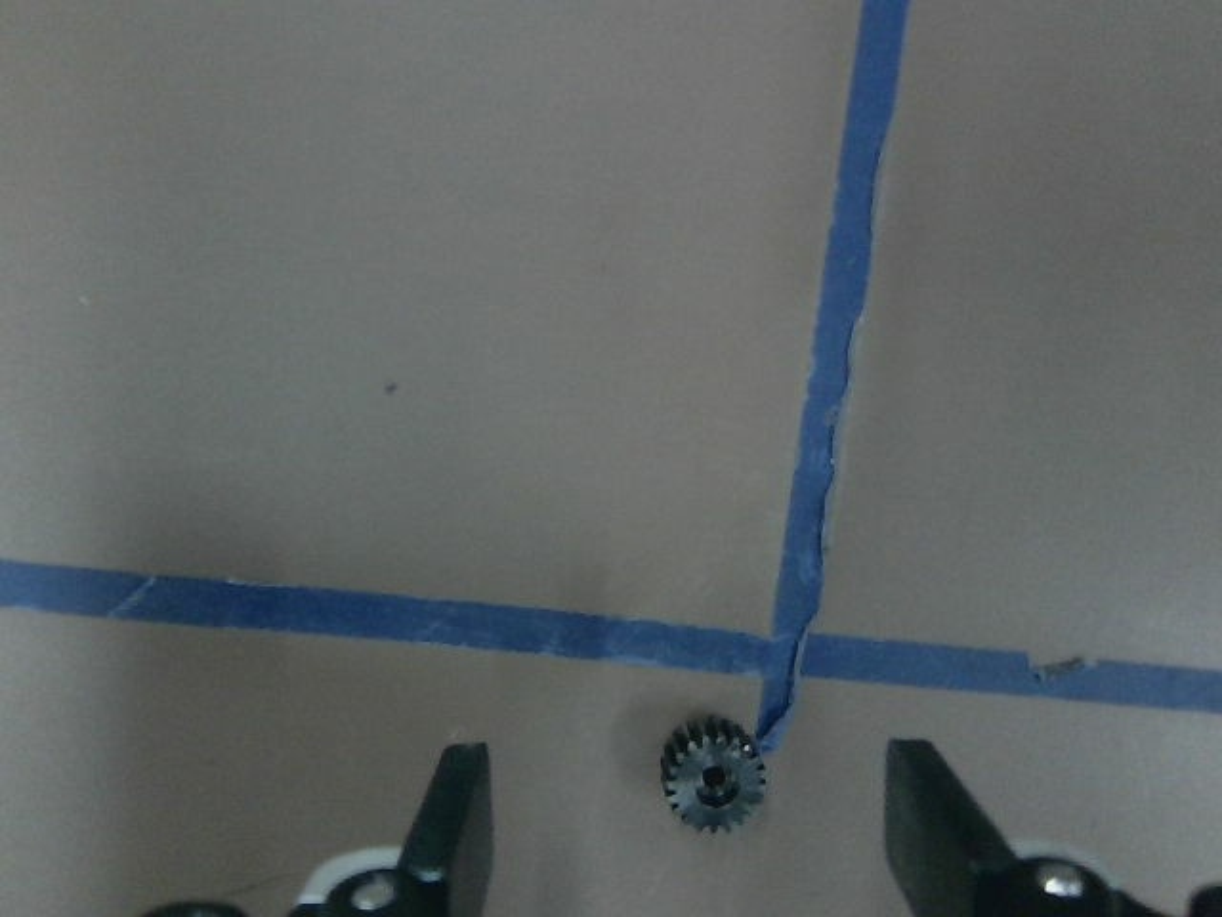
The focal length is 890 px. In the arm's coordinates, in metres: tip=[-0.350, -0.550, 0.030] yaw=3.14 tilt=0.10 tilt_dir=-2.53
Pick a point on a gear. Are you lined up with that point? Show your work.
Gear: pixel (711, 759)
Going straight down, the gripper lands at: (660, 712)
Gap right in the picture ≈ 0.011 m
Gap up in the picture ≈ -0.009 m
Picture right, in the arm's axes = (cos(yaw), sin(yaw)) = (cos(3.14), sin(3.14)) = (-1.000, 0.002)
Picture up, in the arm's axes = (-sin(yaw), cos(yaw)) = (-0.002, -1.000)
Move = gap right · picture right + gap up · picture up = 0.011 · (-1.000, 0.002) + (-0.009) · (-0.002, -1.000) = (-0.011, 0.009) m
Goal = tip + move = (-0.350, -0.550) + (-0.011, 0.009) = (-0.361, -0.541) m
Length of the move = √((-0.011)² + 0.009²) = 0.014 m
Lined up (within 0.02 m)? 0.014 < 0.02, so yes
